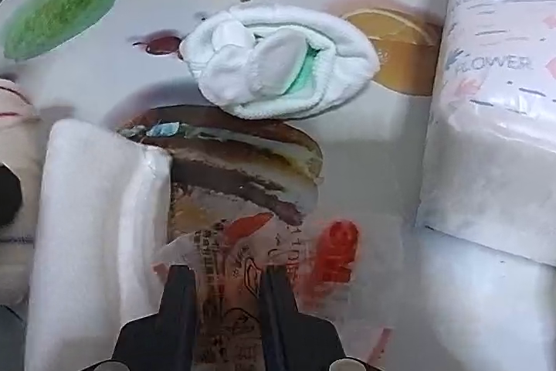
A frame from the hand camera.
<question>How long is the white cloth at (261, 62), as best you can tell, in centimeters? Format: JSON</question>
<answer>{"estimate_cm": 7.4}</answer>
<question>Not the length, the width: how wide is the white cloth at (261, 62), in centimeters? Format: JSON</question>
<answer>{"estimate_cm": 4.2}</answer>
